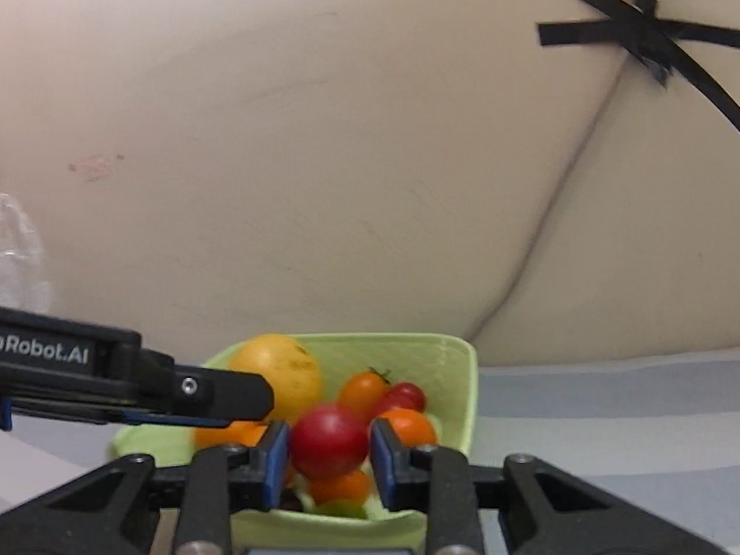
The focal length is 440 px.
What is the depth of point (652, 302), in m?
0.276
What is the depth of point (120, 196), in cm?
38.9
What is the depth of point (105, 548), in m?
0.054
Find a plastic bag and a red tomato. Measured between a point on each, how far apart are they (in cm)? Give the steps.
Plastic bag: pixel (14, 281), depth: about 43.4 cm
Red tomato: pixel (329, 442), depth: about 13.4 cm
Difference in the image plane: about 40.0 cm
Depth difference = 43.4 - 13.4 = 30.0 cm
Total distance = sqrt(difference in the image plane^2 + depth difference^2) = sqrt(40.0^2 + 30.0^2) = 50.0 cm
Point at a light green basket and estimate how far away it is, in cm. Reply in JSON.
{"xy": [439, 363], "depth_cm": 27.1}
